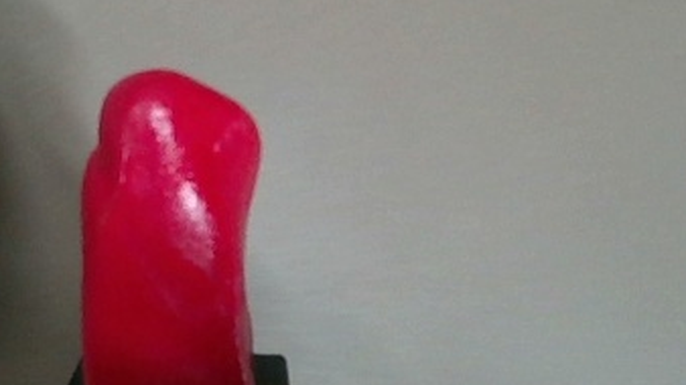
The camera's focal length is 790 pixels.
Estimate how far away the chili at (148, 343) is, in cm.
12.6
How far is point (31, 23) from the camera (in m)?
0.185
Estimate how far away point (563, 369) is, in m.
0.234
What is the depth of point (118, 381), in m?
0.122
